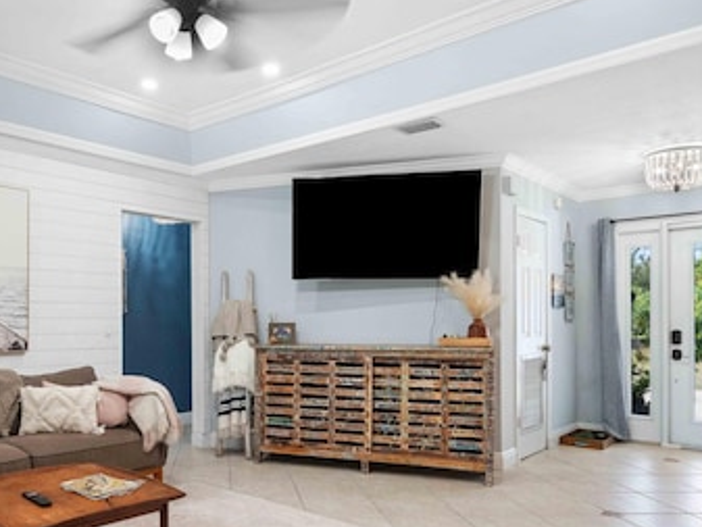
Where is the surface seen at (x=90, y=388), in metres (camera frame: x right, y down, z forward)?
(-1.78, 0.85, 3.94)

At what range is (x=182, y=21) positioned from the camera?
2.80 metres

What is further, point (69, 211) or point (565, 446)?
point (565, 446)

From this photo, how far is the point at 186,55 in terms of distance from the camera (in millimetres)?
2868

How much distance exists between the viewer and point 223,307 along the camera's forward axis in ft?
18.1

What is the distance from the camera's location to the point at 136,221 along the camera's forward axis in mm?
6445

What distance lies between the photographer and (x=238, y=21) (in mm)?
3098

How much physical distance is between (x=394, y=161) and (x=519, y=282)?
1.47 metres

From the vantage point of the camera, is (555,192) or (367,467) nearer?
(367,467)

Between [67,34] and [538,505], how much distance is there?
4140 mm

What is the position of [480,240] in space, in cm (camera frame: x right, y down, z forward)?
(97, -16, 528)

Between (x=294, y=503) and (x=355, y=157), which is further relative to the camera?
(x=355, y=157)

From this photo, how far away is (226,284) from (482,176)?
2.38 metres

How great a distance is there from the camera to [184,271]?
7.05m

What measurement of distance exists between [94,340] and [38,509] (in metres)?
2.49

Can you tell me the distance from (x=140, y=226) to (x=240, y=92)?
2490 mm

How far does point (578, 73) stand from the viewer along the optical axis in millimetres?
3587

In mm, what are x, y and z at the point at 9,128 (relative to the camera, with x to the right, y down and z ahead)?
(-2353, -946, 3984)

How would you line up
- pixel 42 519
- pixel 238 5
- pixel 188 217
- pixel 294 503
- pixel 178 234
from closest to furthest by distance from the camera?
1. pixel 42 519
2. pixel 238 5
3. pixel 294 503
4. pixel 188 217
5. pixel 178 234

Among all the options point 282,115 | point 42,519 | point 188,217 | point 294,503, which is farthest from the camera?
point 188,217

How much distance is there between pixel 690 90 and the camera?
406cm

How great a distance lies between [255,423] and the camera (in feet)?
17.1

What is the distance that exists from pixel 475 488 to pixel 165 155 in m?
3.55
